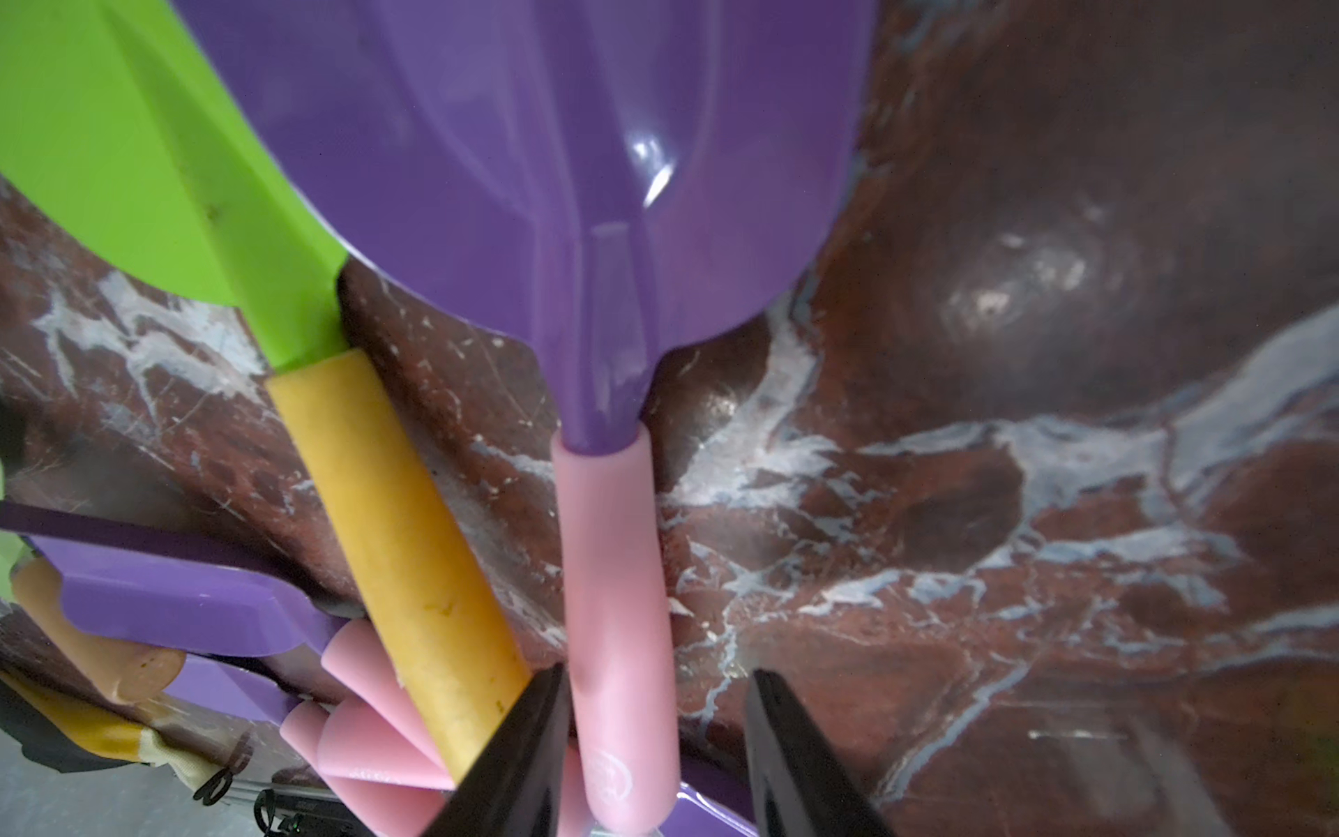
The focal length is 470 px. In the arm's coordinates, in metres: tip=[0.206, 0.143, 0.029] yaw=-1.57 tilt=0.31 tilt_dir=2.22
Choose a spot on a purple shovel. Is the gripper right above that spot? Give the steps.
Purple shovel: pixel (617, 550)
Where the gripper would land: (661, 674)
Offset right in the picture ≈ -0.009 m
Offset up in the picture ≈ 0.030 m
Picture right, in the arm's axes = (cos(yaw), sin(yaw)) = (cos(-1.57), sin(-1.57)) = (0.001, -1.000)
Picture up, in the arm's axes = (-sin(yaw), cos(yaw)) = (1.000, 0.001)
Move = offset right × picture right + offset up × picture up = -0.009 × (0.001, -1.000) + 0.030 × (1.000, 0.001) = (0.030, 0.009) m
Target = tip + move = (0.206, 0.143) + (0.030, 0.009) = (0.236, 0.152) m
Length of the move = √(0.030² + 0.009²) = 0.031 m
Lined up (within 0.02 m)? 0.031 ≥ 0.02, so no
